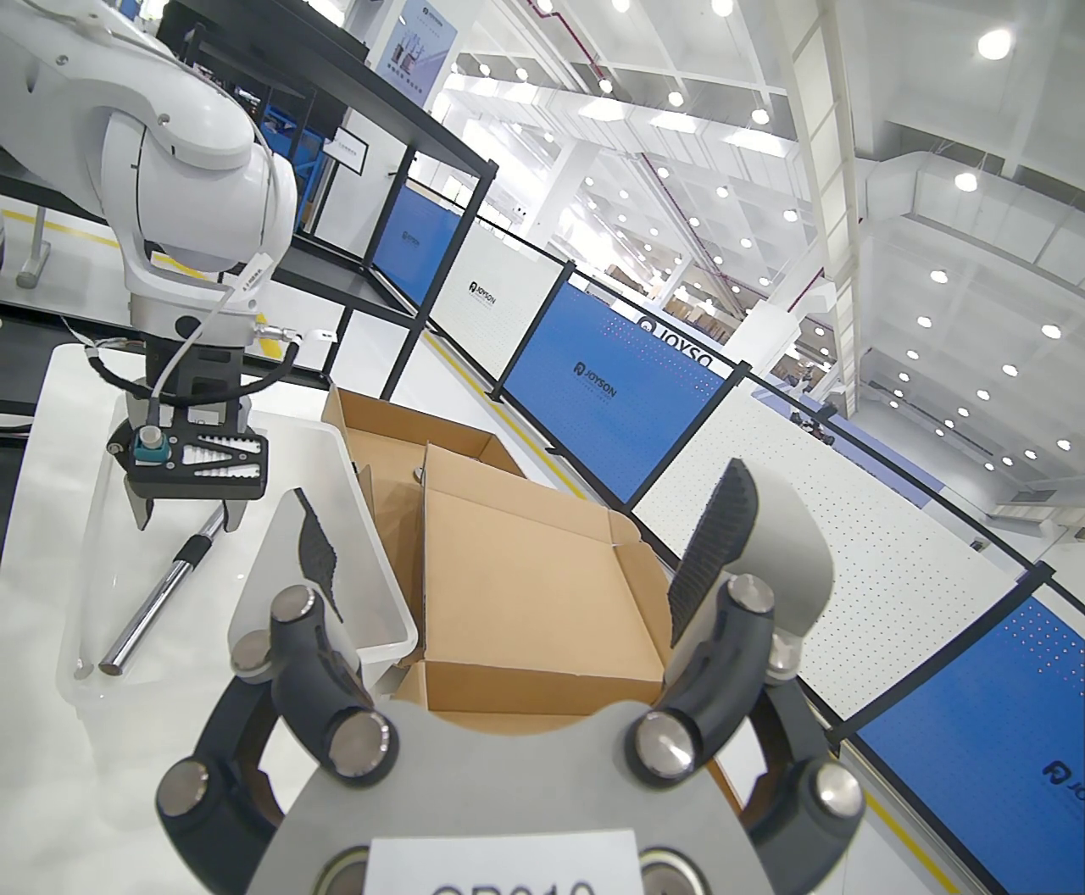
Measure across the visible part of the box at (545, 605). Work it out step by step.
Physical size ≈ 25.6 cm
Edges: (542, 714), (549, 488)
Size in pixels = √((549 − 542)² + (714 − 488)²) = 226 px
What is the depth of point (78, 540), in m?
0.30
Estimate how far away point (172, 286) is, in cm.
25.2
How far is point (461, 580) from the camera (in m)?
0.38
